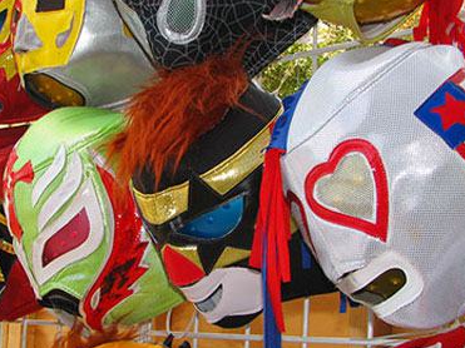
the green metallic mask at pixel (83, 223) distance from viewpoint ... 1298 millimeters
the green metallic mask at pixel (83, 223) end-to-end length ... 236 millimeters
